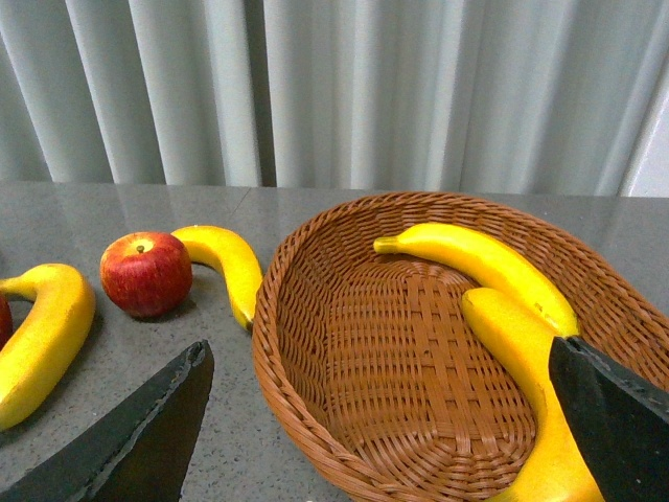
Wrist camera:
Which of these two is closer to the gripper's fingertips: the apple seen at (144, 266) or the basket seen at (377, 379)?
The basket

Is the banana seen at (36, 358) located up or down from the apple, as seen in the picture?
Down

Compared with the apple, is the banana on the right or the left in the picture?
Left

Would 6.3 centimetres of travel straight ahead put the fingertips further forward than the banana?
No

